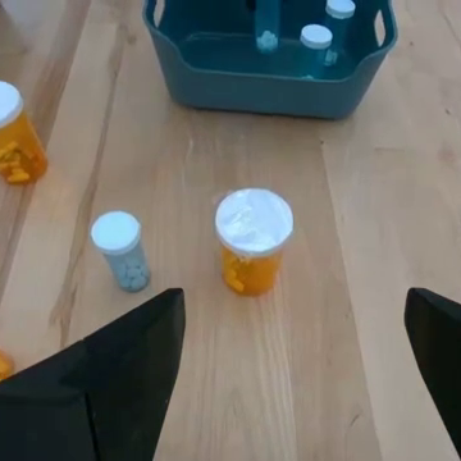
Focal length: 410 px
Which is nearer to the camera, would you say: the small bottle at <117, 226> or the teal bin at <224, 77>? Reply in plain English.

Closer: the small bottle

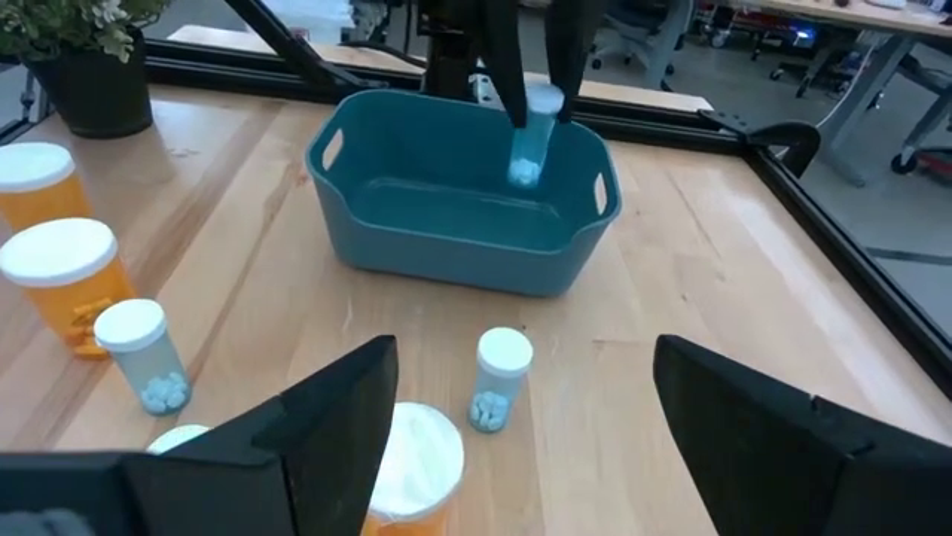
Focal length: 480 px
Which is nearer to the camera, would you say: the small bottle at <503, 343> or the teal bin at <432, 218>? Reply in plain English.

Closer: the small bottle

